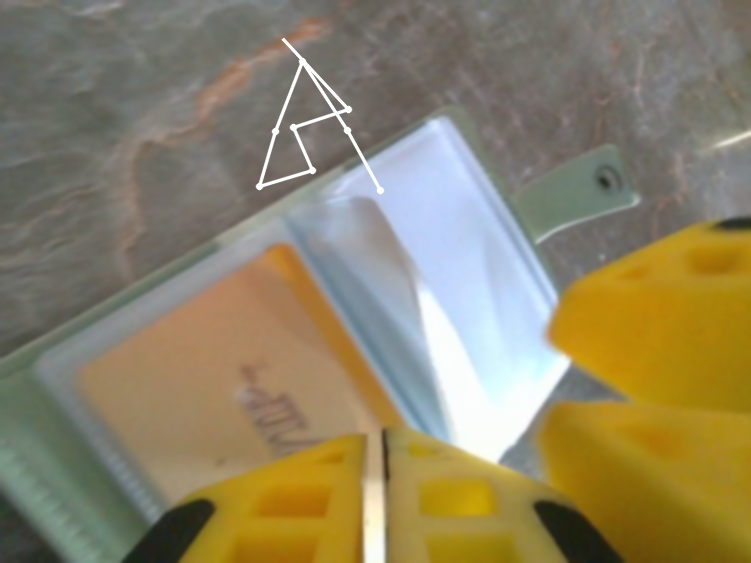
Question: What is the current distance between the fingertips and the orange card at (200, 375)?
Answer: 42 millimeters

